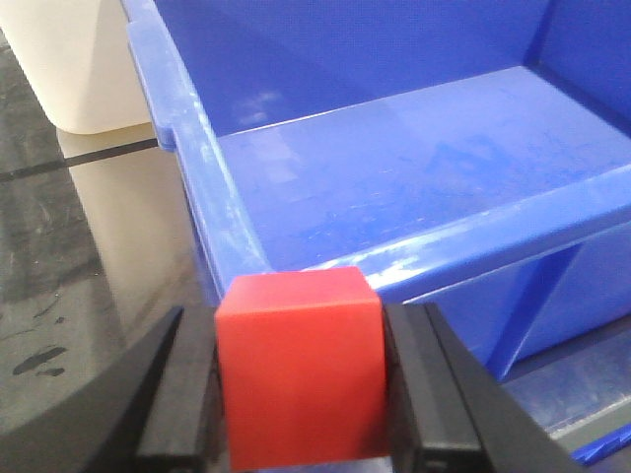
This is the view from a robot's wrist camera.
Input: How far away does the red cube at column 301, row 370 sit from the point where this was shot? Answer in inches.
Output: 3.7
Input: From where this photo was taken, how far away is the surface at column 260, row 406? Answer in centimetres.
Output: 9.5
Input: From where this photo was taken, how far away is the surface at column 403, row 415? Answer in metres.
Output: 0.080
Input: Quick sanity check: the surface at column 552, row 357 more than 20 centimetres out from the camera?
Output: Yes.
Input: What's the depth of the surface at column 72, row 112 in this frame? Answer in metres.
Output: 0.490
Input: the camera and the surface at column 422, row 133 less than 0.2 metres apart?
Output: No.
